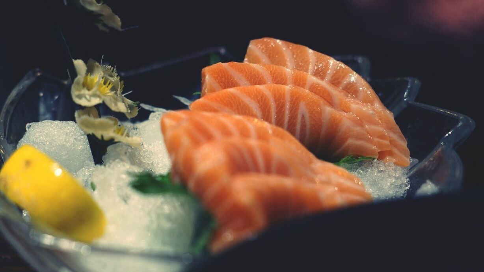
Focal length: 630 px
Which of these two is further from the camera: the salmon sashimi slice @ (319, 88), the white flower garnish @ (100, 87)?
salmon sashimi slice
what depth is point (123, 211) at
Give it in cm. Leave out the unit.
20.1
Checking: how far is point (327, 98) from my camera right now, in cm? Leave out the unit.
25.0
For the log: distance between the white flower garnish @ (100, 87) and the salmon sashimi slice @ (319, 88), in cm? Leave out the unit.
8.7
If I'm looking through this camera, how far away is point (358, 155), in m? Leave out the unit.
0.240
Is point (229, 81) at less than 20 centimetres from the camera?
No.
